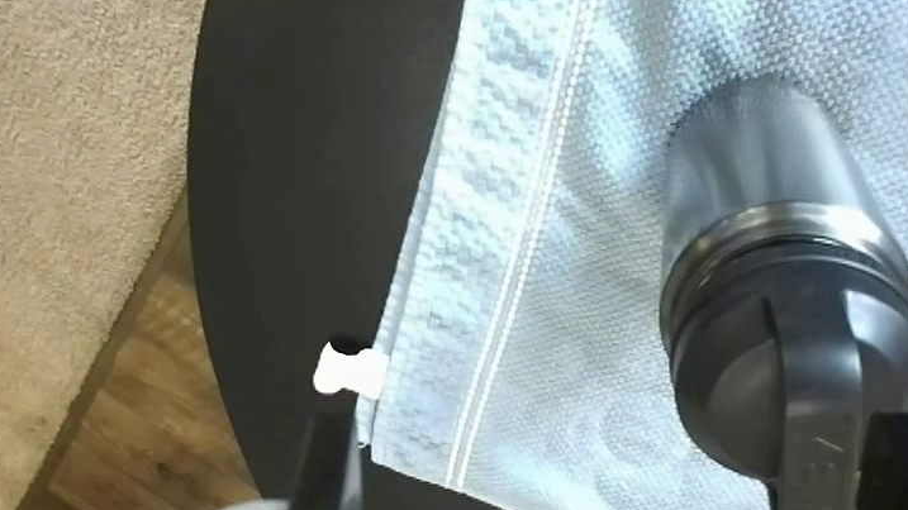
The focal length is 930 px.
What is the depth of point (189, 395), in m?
1.66
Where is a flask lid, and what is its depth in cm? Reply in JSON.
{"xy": [808, 376], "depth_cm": 24.2}
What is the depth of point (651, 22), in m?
0.46
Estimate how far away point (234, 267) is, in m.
0.61
